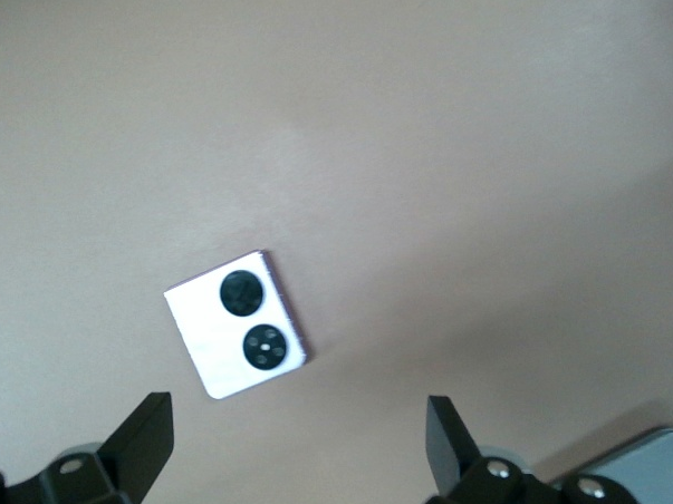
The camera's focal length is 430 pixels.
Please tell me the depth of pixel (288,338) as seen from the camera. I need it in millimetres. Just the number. 300
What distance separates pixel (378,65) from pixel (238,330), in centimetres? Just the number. 21.0
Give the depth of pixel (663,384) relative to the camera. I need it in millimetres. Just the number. 290
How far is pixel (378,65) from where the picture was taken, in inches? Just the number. 11.8
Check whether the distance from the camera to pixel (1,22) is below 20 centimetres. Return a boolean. False
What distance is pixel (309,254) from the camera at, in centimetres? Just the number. 30.8
